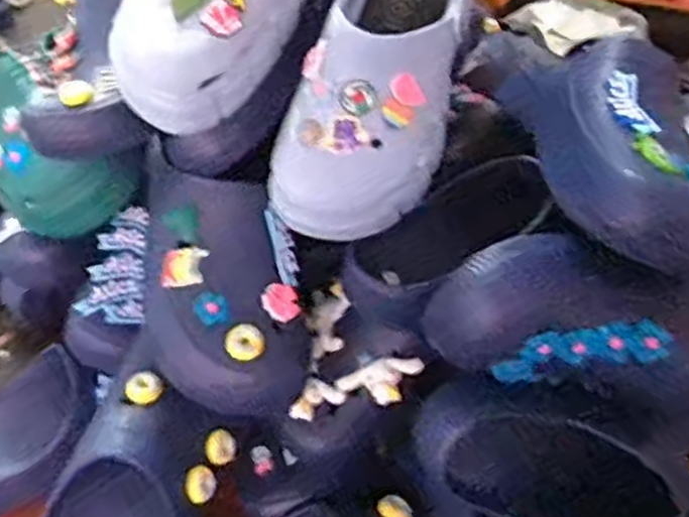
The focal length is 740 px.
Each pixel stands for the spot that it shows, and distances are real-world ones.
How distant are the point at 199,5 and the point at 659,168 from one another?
300mm

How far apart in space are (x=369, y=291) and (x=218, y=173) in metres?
0.143

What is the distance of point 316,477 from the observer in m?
0.613

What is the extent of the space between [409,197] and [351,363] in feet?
0.478

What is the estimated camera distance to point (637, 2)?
6.546ft

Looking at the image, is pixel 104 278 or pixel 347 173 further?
pixel 104 278

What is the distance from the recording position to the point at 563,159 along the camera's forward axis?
20.04 inches

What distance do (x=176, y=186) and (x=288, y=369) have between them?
0.526ft

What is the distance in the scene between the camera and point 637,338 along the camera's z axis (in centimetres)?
48.8

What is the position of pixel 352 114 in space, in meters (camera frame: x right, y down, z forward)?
(0.005, -0.101, 0.507)

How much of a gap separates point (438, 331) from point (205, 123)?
0.209 m

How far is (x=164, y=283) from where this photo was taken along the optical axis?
0.546 meters

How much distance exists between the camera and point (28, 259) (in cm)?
68.6

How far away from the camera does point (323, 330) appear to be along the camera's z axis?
61.4cm

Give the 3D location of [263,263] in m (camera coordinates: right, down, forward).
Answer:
(-0.063, 0.001, 0.569)

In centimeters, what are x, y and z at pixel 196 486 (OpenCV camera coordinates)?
(-11.0, 15.9, 56.3)

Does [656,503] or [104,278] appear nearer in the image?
[656,503]

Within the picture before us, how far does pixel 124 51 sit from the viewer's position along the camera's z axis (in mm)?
485

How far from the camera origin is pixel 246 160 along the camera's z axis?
22.01 inches

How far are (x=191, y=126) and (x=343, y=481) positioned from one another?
0.297 metres
